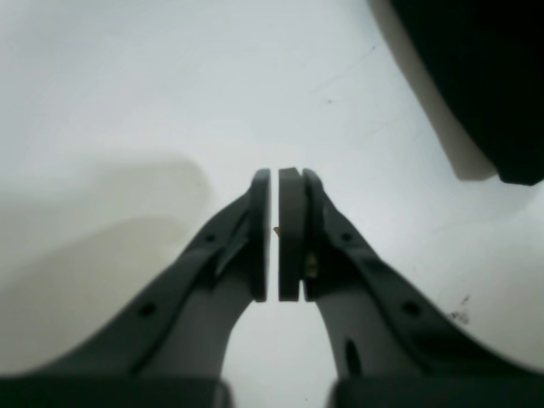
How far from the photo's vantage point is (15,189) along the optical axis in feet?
0.475

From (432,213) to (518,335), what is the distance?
0.342ft

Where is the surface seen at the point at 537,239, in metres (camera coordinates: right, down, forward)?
(0.175, 0.023, 0.194)

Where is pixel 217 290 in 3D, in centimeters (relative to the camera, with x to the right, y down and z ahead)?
(-1.4, 2.3, 8.1)

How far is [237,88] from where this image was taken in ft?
0.524

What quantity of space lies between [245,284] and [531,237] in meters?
0.203

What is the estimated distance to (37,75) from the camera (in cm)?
14.6

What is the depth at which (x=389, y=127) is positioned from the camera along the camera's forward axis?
17.4cm

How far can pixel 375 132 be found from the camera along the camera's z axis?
0.172 meters

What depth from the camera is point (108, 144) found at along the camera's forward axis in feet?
0.494

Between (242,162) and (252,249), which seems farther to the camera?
(242,162)

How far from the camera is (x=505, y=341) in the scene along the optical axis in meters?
0.190

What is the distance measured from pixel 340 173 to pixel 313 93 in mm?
46

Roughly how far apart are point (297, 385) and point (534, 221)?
0.182 m

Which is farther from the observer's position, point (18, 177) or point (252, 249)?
point (18, 177)

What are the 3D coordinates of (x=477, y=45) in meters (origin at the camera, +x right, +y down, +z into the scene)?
(0.126, -0.097, 0.183)

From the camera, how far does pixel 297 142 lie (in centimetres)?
16.5

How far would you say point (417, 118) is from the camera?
17.7 centimetres

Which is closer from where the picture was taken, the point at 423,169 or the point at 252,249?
the point at 252,249

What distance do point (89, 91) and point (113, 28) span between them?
0.108 ft

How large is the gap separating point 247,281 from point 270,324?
0.077 meters
